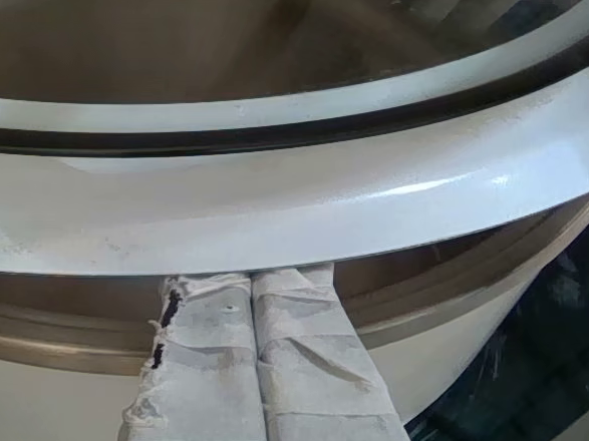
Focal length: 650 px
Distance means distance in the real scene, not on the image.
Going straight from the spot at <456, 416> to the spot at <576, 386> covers 0.055 metres.
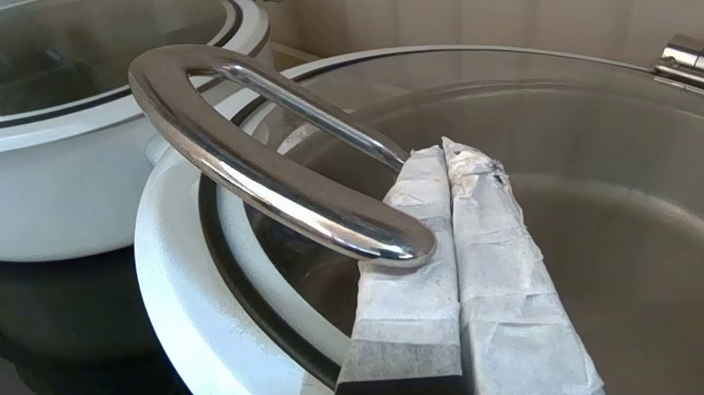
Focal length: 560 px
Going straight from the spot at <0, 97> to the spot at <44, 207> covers 0.168 metres.
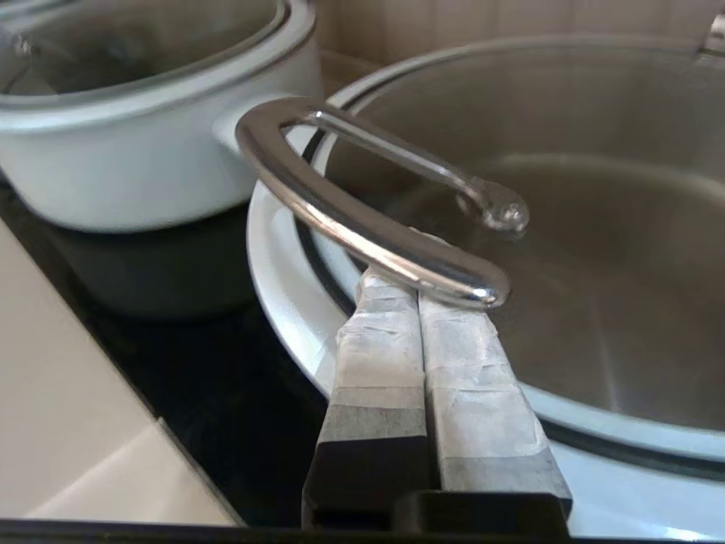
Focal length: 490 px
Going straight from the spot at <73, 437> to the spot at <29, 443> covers 0.027 metres.
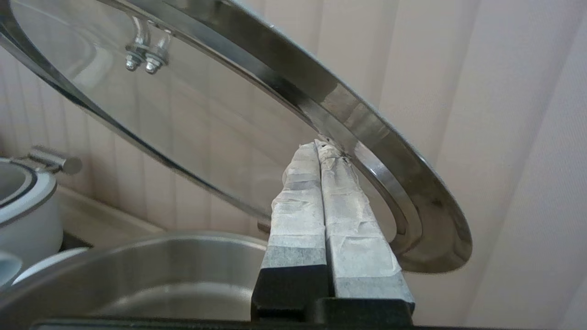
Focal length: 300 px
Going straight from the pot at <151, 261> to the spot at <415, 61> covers 0.367 metres.
